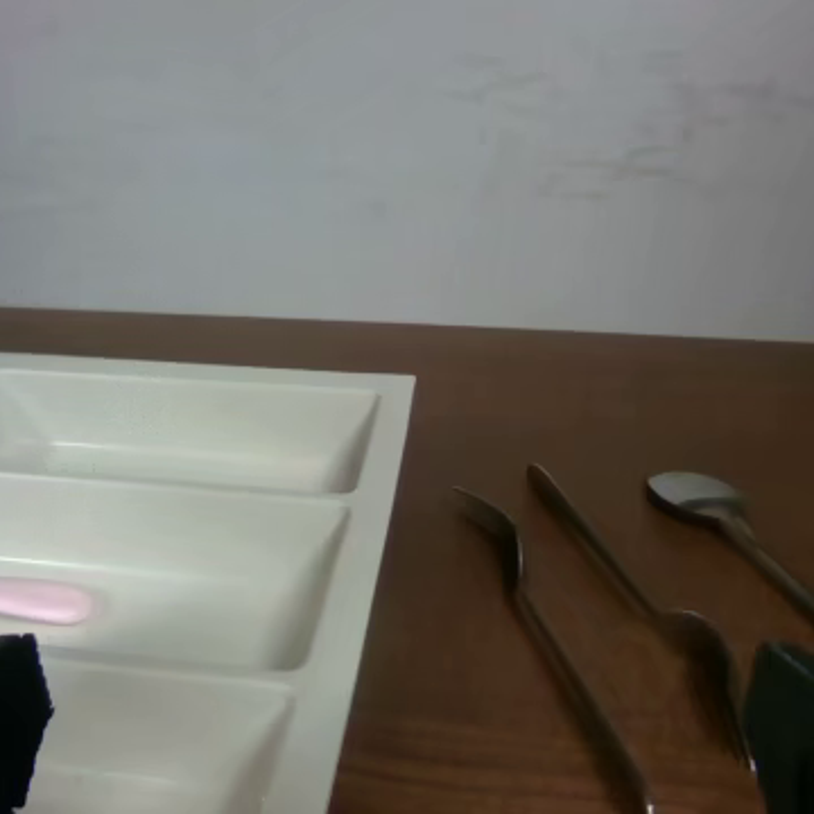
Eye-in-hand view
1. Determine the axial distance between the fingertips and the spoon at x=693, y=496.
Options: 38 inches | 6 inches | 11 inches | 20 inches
11 inches
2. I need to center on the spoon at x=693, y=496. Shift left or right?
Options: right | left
right
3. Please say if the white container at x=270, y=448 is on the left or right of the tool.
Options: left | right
left
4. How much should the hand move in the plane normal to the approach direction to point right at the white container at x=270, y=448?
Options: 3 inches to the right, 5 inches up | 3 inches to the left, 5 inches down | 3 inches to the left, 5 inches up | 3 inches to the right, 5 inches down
3 inches to the left, 5 inches down
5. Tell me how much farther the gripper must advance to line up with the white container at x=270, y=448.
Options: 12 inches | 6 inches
12 inches
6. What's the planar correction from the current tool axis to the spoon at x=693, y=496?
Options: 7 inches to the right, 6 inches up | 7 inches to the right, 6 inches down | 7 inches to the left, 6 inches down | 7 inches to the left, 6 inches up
7 inches to the right, 6 inches down
